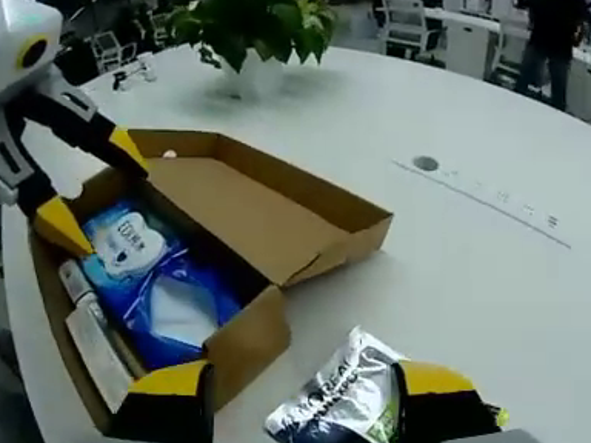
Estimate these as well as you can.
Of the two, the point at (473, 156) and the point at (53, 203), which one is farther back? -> The point at (473, 156)
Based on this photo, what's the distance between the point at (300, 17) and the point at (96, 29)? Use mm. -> 6121 mm
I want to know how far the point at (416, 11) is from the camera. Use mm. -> 2563 mm
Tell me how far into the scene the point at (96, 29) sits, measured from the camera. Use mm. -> 4348 mm
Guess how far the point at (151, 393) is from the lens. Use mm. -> 77 mm
